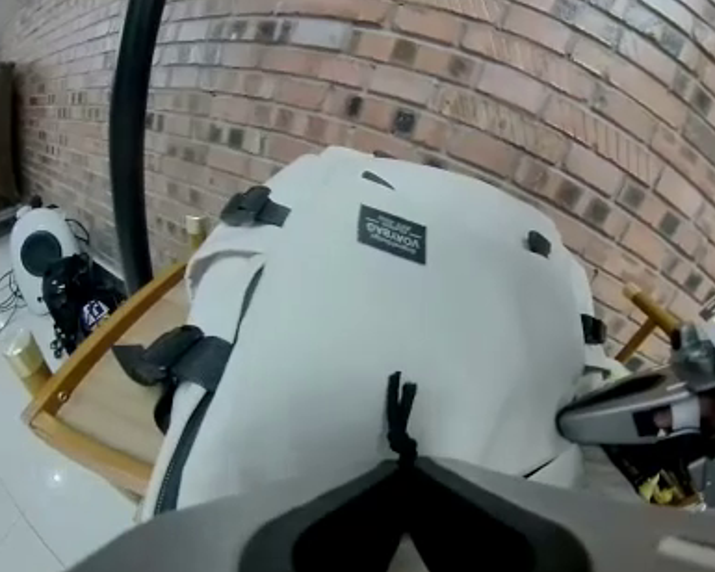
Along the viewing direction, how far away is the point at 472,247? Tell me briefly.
About 0.191 metres from the camera.
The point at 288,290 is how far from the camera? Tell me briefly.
Depth: 0.134 metres.
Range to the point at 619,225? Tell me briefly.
Approximately 0.384 metres.
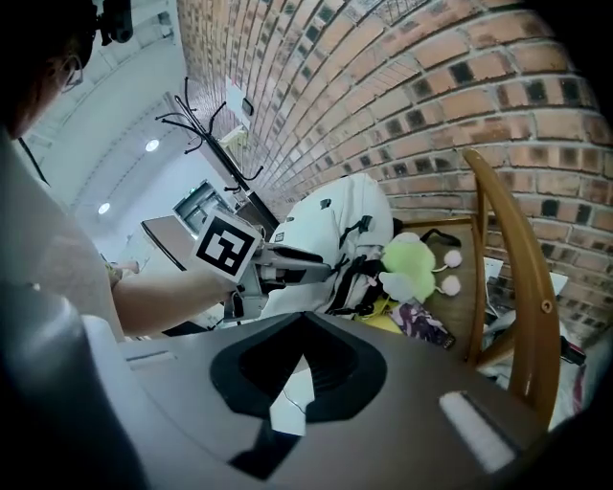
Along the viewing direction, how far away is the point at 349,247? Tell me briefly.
About 0.282 metres from the camera.
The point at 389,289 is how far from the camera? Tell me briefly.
Depth: 0.176 metres.
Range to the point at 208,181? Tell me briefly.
Approximately 4.387 metres.
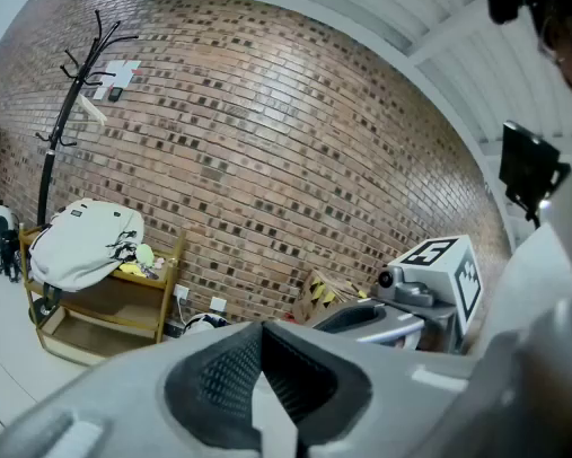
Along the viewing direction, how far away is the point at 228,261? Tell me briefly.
About 0.907 metres from the camera.
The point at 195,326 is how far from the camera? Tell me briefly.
Depth: 0.683 metres.
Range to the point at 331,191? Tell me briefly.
Approximately 0.977 metres.
